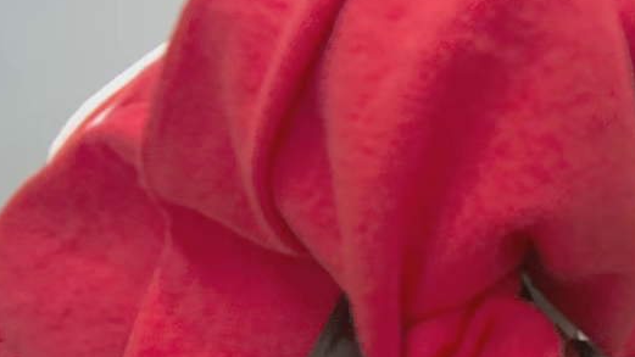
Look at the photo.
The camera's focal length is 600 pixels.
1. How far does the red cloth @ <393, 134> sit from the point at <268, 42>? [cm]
2.2 centimetres
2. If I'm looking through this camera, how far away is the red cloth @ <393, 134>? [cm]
6.4 centimetres
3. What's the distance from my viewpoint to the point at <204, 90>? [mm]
85 millimetres
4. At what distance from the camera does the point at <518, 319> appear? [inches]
2.7 inches
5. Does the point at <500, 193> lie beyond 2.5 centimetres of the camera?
yes
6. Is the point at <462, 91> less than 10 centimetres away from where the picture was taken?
yes
